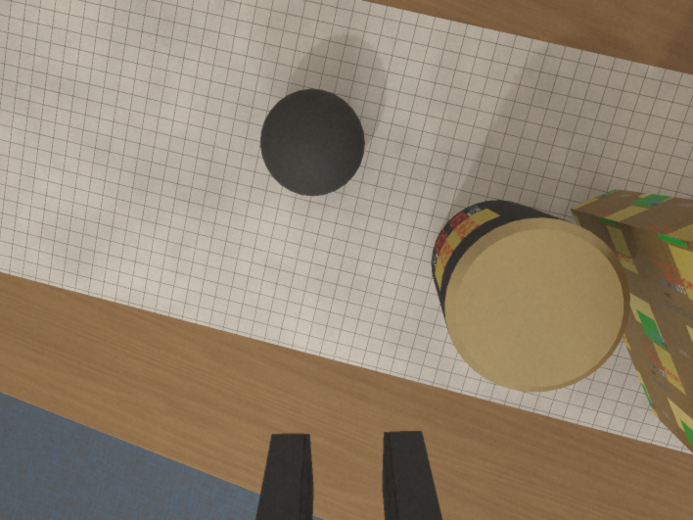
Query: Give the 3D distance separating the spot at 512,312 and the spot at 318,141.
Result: 4.9 inches
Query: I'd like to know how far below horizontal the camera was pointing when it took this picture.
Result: 79 deg
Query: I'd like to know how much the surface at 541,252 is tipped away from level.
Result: 0 deg
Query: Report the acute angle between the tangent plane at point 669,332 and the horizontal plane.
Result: 90 deg
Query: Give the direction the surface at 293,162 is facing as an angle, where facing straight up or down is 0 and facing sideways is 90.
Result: 24 deg
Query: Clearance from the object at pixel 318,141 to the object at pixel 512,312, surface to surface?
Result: 2.3 inches
